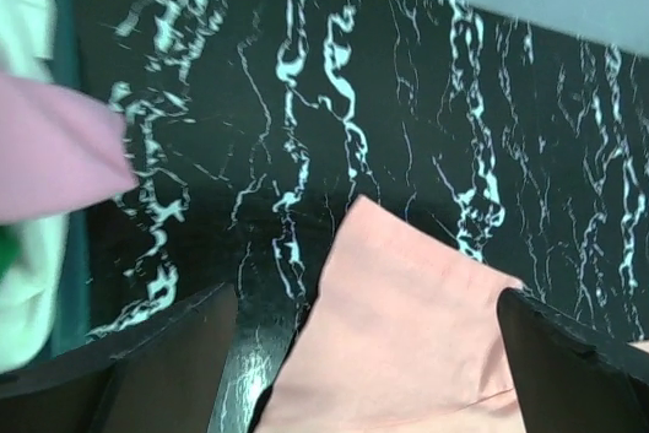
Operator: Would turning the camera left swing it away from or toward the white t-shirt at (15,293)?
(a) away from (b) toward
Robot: b
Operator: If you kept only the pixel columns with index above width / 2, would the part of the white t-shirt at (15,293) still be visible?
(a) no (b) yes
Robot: a
